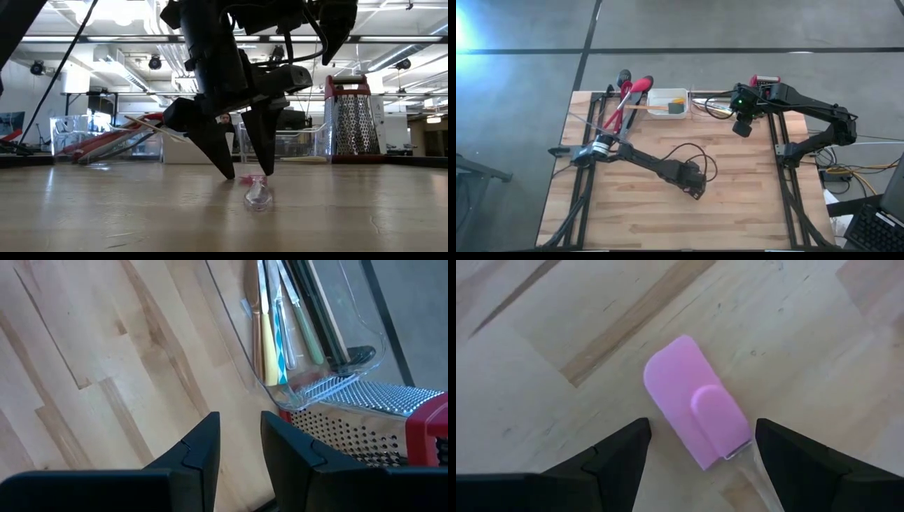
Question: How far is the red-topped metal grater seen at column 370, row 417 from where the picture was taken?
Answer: 212mm

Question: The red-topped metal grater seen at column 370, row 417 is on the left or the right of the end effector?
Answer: Right

